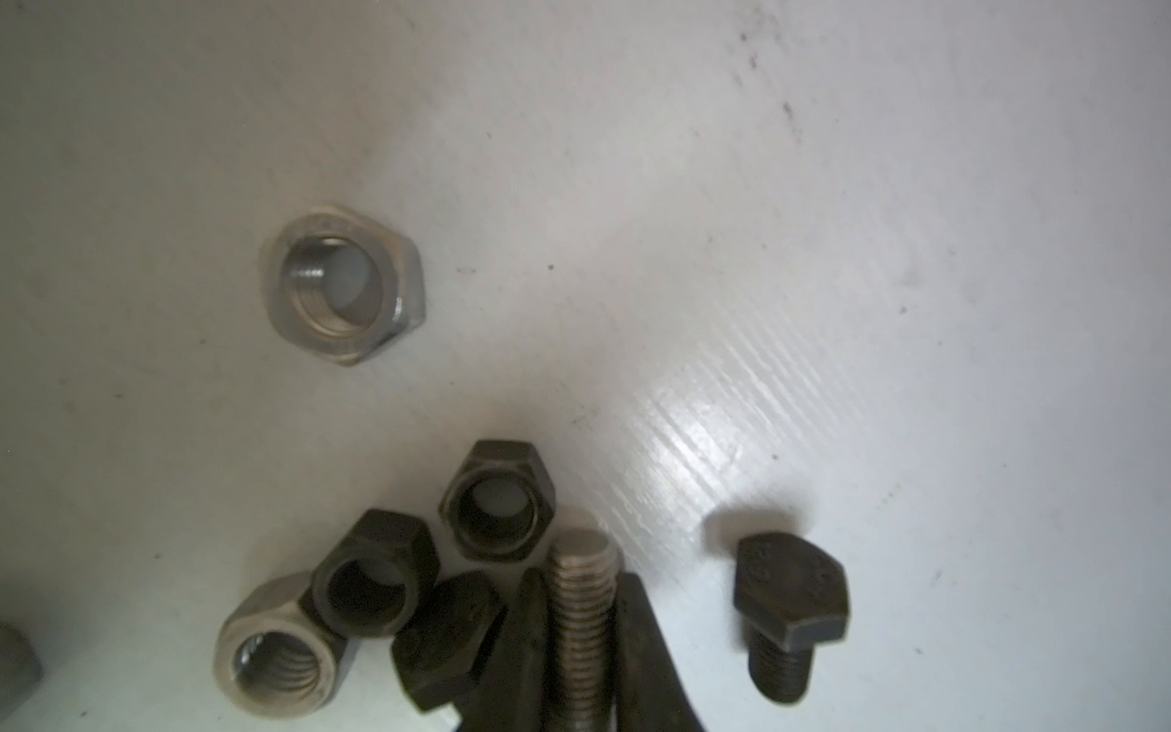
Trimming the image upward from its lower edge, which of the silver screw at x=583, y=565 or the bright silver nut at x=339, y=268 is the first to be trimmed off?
the silver screw

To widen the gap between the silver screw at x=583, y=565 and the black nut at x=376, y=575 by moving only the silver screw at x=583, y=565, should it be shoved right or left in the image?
right

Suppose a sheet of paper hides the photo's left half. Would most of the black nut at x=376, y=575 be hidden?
yes

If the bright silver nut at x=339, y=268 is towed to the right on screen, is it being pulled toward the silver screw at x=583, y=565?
yes

